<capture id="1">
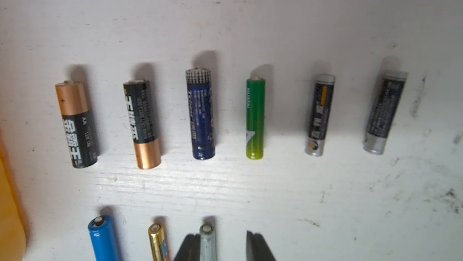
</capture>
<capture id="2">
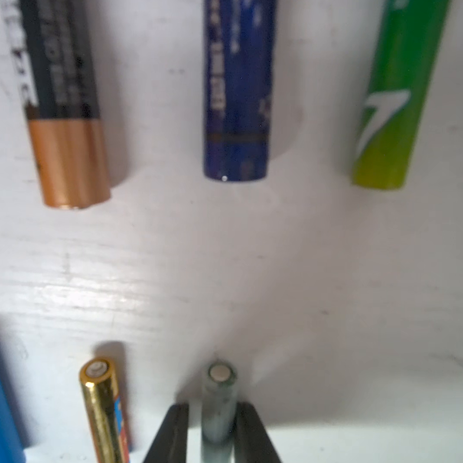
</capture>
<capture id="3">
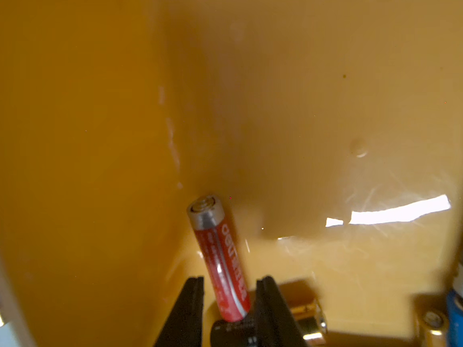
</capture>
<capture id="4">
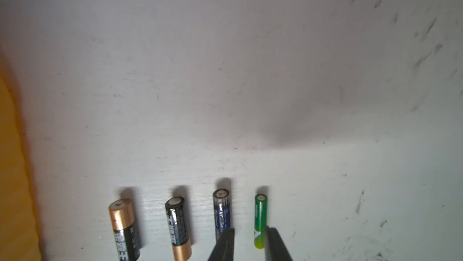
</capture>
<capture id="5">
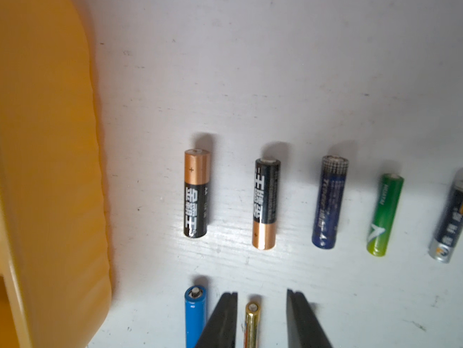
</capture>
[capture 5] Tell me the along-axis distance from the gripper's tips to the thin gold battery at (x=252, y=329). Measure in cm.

3.3 cm.

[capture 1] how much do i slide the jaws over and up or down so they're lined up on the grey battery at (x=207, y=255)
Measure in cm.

0.9 cm left / 5.7 cm down.

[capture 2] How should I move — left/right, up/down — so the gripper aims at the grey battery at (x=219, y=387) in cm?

0.3 cm right / 2.1 cm up.

